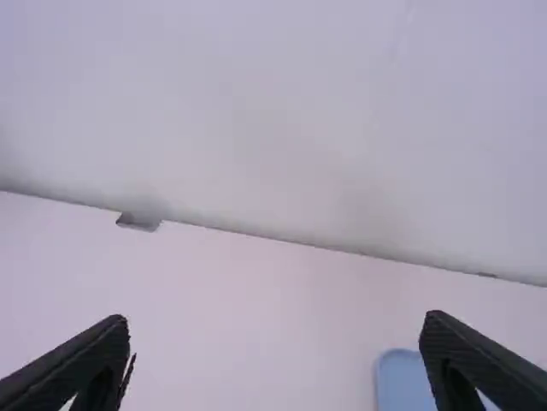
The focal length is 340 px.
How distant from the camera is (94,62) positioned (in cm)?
42.3

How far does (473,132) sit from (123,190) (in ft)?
1.70

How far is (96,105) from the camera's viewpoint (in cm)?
46.1

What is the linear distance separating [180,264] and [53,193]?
28.5cm

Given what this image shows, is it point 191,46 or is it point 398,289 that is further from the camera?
point 398,289

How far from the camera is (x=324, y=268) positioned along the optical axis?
20.03 inches

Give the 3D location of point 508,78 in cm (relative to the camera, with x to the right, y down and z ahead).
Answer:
(26.1, -14.6, 36.9)

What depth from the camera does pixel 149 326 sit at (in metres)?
0.40

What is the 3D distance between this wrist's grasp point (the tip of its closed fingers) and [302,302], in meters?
0.37

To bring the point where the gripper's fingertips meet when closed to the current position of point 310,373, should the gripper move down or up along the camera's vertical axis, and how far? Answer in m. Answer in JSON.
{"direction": "down", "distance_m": 0.152}

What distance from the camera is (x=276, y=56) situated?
39.0 cm

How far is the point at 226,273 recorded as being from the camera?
47.8cm

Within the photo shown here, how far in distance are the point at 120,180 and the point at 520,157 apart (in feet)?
1.88

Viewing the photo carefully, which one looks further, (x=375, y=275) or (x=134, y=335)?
(x=375, y=275)

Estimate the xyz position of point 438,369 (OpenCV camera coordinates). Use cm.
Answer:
(4.2, 4.1, 8.6)

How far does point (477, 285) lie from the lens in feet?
1.70

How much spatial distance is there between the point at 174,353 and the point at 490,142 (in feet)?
1.51

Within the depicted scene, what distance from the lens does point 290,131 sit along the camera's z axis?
44.8cm

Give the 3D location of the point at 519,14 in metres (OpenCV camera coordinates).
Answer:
(0.244, -0.193, 0.331)

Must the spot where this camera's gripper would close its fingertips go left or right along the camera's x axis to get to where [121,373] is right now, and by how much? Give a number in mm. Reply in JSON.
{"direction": "left", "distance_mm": 43}

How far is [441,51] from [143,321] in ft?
1.52

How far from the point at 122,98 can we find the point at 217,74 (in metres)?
0.14

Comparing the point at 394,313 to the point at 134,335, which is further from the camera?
the point at 394,313

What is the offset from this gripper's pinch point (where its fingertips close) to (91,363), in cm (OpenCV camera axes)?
(-4.3, 0.1, -1.9)

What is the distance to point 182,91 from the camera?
432mm
